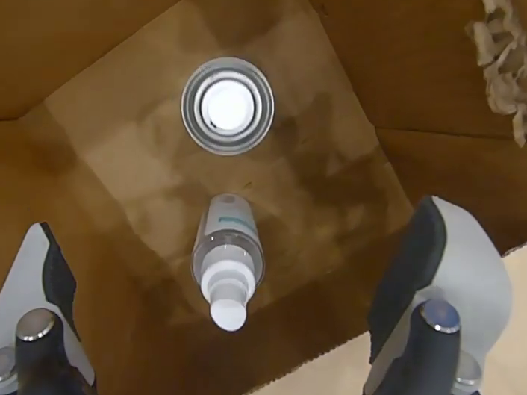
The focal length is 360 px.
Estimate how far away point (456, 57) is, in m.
0.140
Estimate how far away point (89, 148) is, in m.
0.263
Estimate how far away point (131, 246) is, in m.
0.278
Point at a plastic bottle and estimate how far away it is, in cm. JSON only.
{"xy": [228, 253], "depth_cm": 17.0}
